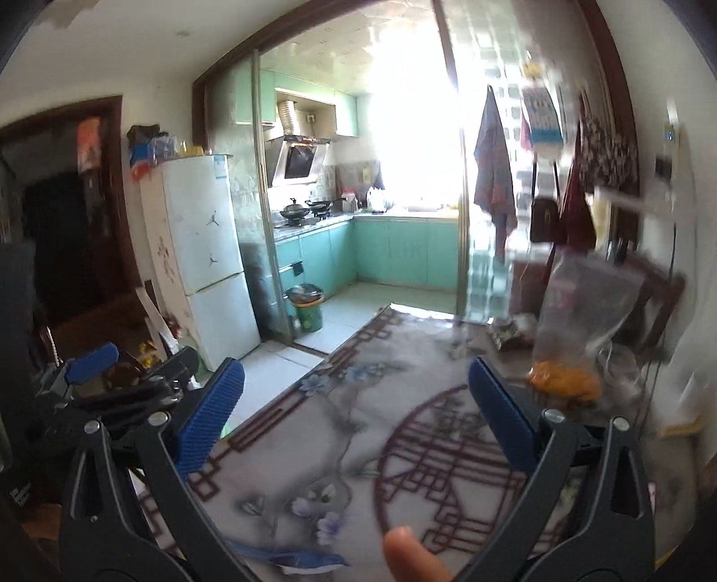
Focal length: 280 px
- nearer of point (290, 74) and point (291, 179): point (290, 74)
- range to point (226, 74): 1.51 m
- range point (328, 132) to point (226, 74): 1.49 m
